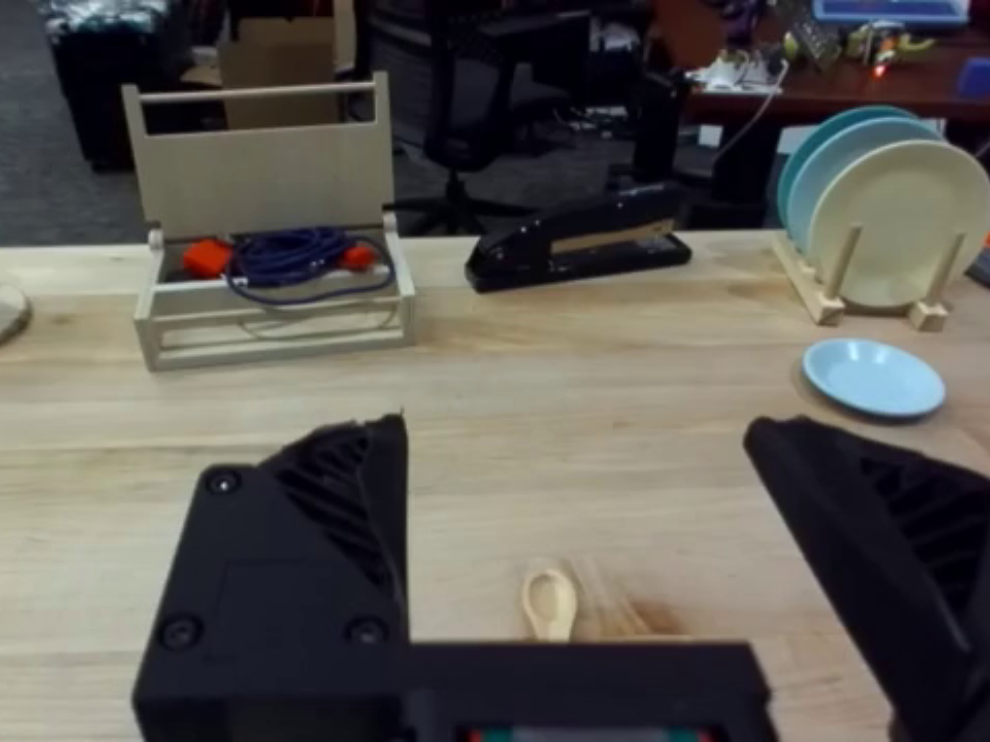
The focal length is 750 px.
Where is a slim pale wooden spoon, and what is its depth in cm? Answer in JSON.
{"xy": [549, 596], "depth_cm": 35.0}
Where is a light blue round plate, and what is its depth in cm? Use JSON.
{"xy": [875, 378], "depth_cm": 48.0}
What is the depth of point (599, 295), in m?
0.57
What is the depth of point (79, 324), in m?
0.55
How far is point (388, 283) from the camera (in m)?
0.52
